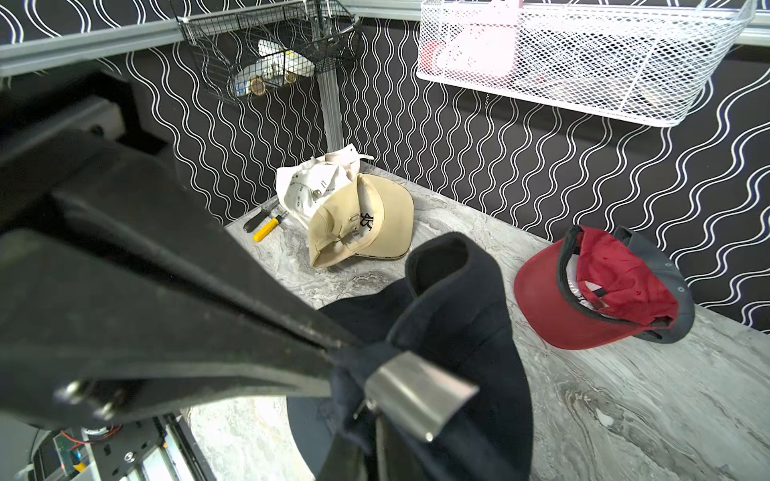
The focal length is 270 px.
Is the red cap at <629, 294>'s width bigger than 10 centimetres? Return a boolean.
true
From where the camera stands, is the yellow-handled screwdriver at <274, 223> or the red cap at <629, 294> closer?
the red cap
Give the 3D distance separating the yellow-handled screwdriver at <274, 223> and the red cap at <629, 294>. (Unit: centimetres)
74.5 centimetres
